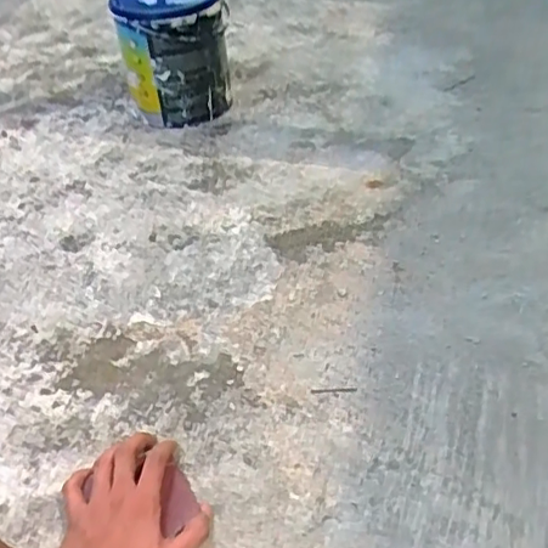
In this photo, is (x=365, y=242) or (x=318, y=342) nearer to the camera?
(x=318, y=342)

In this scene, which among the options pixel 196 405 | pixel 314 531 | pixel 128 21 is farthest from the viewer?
pixel 128 21

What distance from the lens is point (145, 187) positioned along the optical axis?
1010mm

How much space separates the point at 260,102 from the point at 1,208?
44.6 centimetres

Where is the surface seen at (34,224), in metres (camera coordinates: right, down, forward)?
(-0.333, -0.069, 0.968)

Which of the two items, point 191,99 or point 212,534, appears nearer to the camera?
point 212,534

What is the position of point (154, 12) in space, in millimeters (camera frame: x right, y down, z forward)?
(-177, -389, 1032)

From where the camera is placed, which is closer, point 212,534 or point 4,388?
point 212,534

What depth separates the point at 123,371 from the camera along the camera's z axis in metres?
0.764

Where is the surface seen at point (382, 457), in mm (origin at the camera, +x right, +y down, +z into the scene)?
(105, 177, 668)

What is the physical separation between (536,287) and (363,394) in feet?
0.873

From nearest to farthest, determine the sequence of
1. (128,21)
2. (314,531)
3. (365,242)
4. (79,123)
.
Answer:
(314,531)
(365,242)
(128,21)
(79,123)

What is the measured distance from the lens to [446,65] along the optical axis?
1182mm

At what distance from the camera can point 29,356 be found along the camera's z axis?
0.790m

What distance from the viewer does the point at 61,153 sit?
3.569ft

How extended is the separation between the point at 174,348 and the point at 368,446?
24.9cm

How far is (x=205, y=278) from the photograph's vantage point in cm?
86.0

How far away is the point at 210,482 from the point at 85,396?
0.179 metres

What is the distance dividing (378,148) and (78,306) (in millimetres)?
503

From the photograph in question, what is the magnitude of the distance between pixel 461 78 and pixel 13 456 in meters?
0.907

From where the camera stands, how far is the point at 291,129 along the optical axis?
1.116 metres

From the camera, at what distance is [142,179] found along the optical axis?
1.032 m

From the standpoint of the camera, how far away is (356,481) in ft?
2.136
